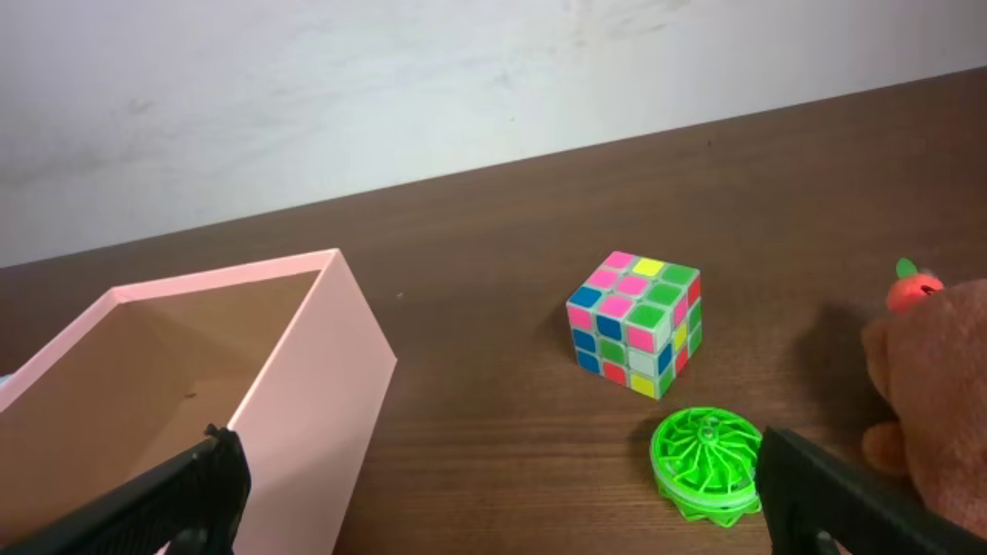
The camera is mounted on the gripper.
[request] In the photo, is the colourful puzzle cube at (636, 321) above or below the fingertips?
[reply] above
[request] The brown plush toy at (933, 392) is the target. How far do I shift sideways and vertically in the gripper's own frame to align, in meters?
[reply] right by 0.175 meters, down by 0.052 meters
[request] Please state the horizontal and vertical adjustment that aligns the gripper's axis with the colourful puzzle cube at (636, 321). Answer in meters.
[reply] right by 0.076 meters, down by 0.060 meters
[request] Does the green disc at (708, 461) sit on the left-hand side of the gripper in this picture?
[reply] no
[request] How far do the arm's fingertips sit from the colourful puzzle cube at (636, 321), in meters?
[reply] 0.186 meters
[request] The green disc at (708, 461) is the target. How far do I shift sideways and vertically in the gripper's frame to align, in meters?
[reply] right by 0.098 meters, down by 0.097 meters
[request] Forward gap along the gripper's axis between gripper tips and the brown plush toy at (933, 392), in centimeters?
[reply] 8.9 centimeters
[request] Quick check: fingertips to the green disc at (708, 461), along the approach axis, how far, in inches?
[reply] 3.8 inches
